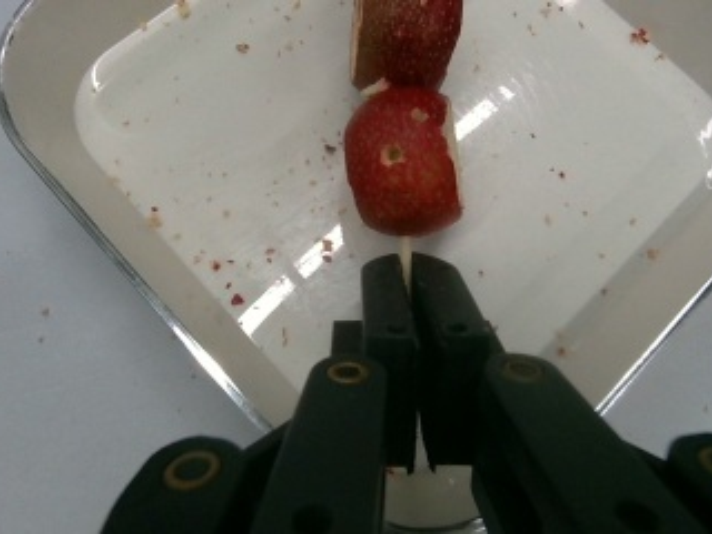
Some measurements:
Operator: Work out how far the tray near <50, 67> is from the camera's viewpoint. [centimetres] Number only.
Robot: 11.2
Operator: What's the z-distance of the spot at pixel <290, 261> from the camera (centimetres)? Number only.
Robot: 11.4
Operator: How far from the camera would you say the spot at pixel <437, 495> is (centimetres)? Number only.
Robot: 8.0
Operator: How far does the camera sit from the spot at pixel <78, 203> (centimetres)? Number only.
Robot: 9.7
Operator: What distance separates the spot at pixel <664, 290> from the camera (centimetres)? Number only.
Robot: 11.6
Operator: How far does the spot at pixel <459, 406> lie from the point of view of this shot (centimetres)? Number only.
Robot: 7.7
Operator: please estimate depth for the spot at pixel <81, 508>
[centimetres] Number only.
Robot: 10.2
